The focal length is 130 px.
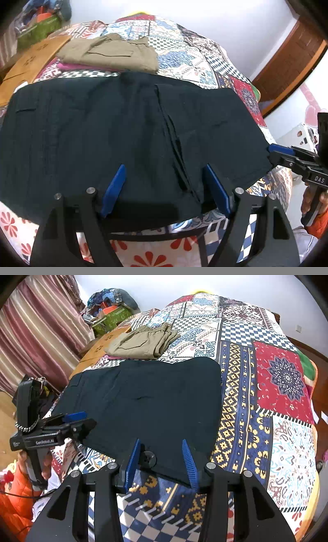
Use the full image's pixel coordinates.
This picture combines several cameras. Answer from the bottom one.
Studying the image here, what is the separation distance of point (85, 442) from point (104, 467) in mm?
135

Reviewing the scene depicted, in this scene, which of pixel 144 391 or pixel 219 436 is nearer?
pixel 219 436

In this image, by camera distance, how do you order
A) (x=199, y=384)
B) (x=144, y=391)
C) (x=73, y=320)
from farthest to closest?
(x=73, y=320)
(x=144, y=391)
(x=199, y=384)

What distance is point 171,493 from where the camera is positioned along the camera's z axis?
0.362ft

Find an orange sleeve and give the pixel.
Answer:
[14, 501]

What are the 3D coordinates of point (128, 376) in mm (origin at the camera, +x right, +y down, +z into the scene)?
(-67, -73, 257)

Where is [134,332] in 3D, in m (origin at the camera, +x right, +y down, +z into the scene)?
(-0.107, -0.320, 0.441)

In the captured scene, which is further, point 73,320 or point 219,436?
point 73,320

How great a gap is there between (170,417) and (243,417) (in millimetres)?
120

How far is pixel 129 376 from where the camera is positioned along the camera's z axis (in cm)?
25.4

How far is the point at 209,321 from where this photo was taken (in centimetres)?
31.3

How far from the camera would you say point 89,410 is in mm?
282

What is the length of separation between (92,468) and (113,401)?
0.416ft

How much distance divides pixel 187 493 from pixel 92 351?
1.002 meters

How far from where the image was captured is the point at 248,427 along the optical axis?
16.1 centimetres

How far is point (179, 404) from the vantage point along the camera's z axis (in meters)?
0.175

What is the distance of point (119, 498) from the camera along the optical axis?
112mm

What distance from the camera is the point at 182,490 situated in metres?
0.111
